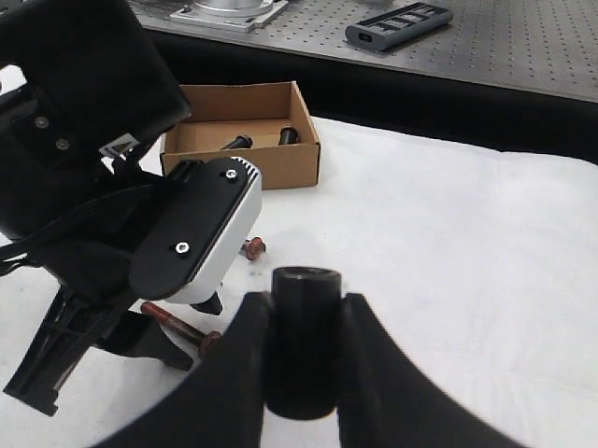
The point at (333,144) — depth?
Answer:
It's roughly 0.537 m from the lens.
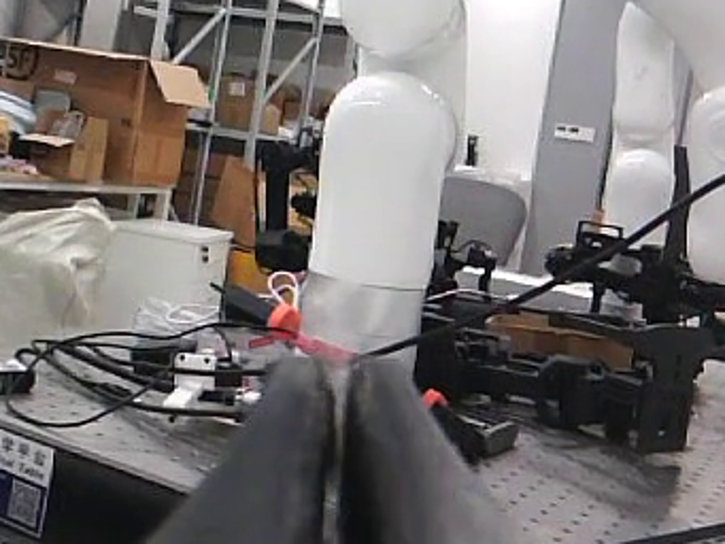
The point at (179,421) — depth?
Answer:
It's roughly 0.892 m from the lens.
